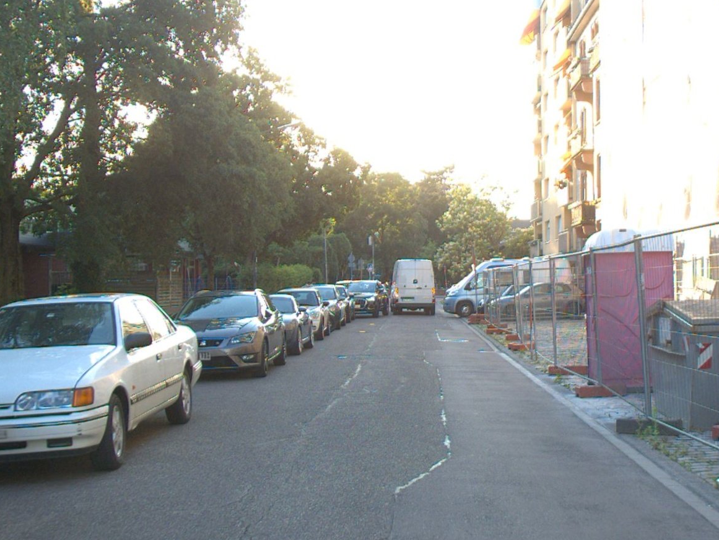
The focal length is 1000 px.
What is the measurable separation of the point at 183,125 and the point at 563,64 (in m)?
35.4

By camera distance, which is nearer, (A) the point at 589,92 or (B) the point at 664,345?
(B) the point at 664,345

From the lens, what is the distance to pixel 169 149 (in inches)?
1046

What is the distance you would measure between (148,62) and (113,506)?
20363 mm

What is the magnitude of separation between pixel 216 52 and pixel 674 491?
85.9 ft

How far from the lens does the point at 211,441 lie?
10.00 metres

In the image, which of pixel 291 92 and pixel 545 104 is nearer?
pixel 291 92

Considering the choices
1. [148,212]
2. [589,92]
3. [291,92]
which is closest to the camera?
[148,212]

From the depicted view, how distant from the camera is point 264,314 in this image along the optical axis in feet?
58.7

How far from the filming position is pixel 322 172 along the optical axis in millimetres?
53944

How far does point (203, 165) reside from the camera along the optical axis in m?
27.9

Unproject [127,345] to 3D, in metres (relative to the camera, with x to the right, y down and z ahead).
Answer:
(-2.08, 0.64, 9.27)

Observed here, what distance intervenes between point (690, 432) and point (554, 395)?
16.9ft

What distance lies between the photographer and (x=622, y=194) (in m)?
35.3

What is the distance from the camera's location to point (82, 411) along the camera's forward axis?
800 cm

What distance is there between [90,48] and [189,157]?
12.2ft

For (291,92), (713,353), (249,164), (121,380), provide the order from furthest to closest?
(291,92)
(249,164)
(713,353)
(121,380)

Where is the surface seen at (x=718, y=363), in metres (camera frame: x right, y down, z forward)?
(3.67, 0.91, 9.95)

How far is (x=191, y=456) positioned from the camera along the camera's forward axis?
913 cm

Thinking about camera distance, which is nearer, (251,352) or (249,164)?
(251,352)

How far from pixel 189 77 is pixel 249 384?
1453 cm

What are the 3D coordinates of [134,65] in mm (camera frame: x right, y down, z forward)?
(-5631, -4894, 25786)

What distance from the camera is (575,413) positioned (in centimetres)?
1206
